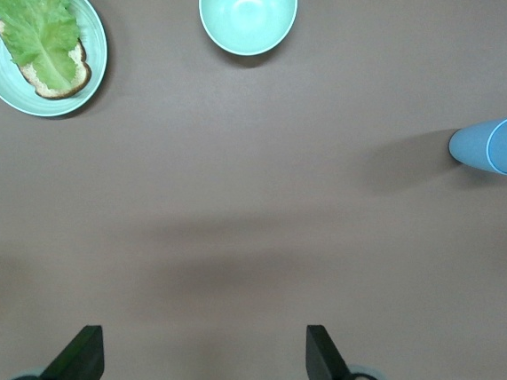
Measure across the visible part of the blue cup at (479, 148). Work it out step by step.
True span: about 6.4 cm
Edge pixels: (479, 123), (479, 168)
Span in pixels = 168 - 123 = 45 px
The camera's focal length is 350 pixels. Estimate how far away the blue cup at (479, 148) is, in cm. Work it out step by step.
Depth = focal length * true span / span in pixels = 350 * 6.4 / 45 = 49.8 cm
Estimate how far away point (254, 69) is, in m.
0.54
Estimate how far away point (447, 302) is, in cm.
60.3
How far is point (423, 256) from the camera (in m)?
0.59
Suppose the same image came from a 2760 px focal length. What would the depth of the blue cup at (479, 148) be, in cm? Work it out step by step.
Depth = focal length * true span / span in pixels = 2760 * 6.4 / 45 = 392.5 cm
